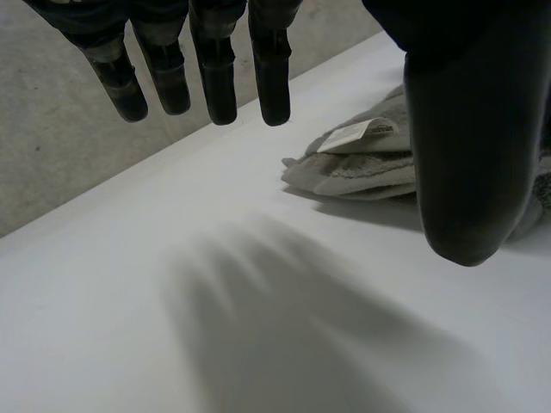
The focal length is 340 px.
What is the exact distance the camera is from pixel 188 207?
0.374 metres

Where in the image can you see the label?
(353, 137)

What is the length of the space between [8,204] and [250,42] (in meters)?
0.541

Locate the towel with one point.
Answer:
[362, 168]

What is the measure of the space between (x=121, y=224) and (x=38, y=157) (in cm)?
29.3

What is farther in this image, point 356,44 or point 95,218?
point 356,44

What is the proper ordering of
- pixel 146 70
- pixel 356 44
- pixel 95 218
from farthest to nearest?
pixel 356 44, pixel 146 70, pixel 95 218

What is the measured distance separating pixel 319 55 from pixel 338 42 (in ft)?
0.218

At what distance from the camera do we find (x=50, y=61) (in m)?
0.544

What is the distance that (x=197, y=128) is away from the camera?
2.270 feet

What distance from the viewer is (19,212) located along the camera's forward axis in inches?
22.56

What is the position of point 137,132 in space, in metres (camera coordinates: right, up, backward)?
(-0.263, 0.146, -0.636)

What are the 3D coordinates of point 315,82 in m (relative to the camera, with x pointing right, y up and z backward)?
(0.078, 0.254, -0.671)

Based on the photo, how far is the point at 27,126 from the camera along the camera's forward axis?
1.802ft

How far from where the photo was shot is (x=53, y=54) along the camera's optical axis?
544 millimetres

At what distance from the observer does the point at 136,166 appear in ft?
2.079

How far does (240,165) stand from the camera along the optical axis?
0.427m

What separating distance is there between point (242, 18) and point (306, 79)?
0.585 ft

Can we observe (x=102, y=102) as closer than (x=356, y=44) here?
Yes
